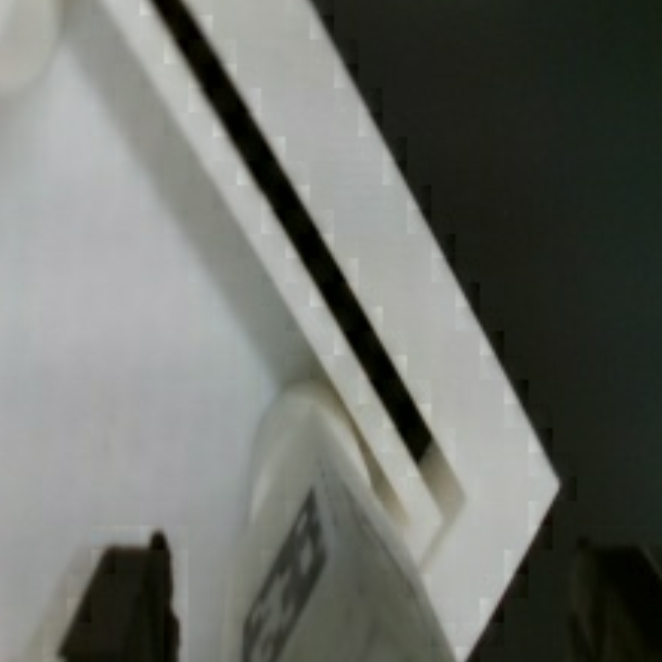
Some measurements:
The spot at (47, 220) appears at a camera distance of 0.133m.
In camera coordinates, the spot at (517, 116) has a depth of 0.149m.
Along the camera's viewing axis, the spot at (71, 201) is 0.133m out.
